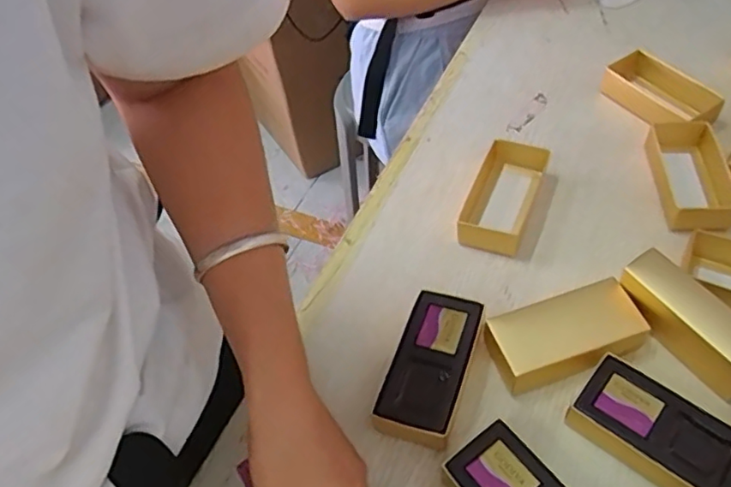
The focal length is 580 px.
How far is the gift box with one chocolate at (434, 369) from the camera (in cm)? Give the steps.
Opposite edges: (449, 295), (406, 440)
Physical size ≈ 11.7 cm
Size in pixels = sqrt((449 - 406)^2 + (440 - 295)^2) = 151 px
Depth = focal length * physical size / size in pixels = 580 * 11.7 / 151 = 44.9 cm
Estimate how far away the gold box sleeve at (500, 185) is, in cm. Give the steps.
Opposite edges: (519, 142), (482, 250)
Physical size ≈ 10.9 cm
Size in pixels = sqrt((519 - 482)^2 + (250 - 142)^2) = 114 px
Depth = focal length * physical size / size in pixels = 580 * 10.9 / 114 = 55.5 cm
